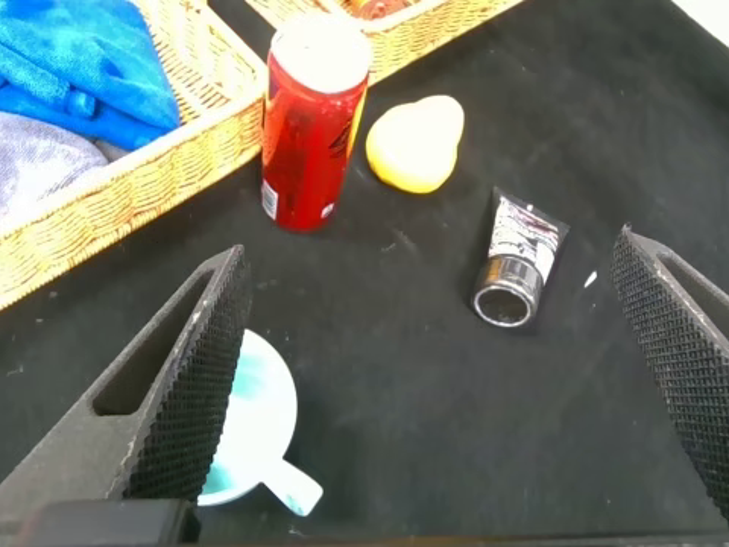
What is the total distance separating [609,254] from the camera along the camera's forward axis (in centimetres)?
43.0

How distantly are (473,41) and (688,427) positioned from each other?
518mm

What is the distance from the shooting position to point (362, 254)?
37.6 centimetres

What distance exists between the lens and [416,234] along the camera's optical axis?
0.396m

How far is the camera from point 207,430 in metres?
0.095

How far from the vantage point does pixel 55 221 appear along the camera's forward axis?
0.922ft

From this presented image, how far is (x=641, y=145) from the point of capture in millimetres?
509

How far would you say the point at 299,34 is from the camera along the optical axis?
0.262 meters

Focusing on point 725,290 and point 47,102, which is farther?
point 725,290

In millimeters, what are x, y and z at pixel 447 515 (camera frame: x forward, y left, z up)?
(303, -52, -151)

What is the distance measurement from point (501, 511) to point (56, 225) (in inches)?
12.56

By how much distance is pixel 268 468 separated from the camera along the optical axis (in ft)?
0.689

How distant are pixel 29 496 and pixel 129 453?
0.012m

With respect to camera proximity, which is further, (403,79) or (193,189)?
(403,79)

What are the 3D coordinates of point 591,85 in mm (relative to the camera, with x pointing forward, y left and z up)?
(534, -256, 211)

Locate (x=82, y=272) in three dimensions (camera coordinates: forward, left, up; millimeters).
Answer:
(325, 181, 1)

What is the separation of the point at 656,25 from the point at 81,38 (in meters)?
0.667

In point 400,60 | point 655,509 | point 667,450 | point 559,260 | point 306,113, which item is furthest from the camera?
point 400,60

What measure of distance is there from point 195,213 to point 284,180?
8.2 cm

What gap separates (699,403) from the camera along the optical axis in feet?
0.290

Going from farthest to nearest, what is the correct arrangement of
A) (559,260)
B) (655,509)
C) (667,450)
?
1. (559,260)
2. (667,450)
3. (655,509)

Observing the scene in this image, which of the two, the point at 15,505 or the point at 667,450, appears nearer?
the point at 15,505

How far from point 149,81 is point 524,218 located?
30.5cm
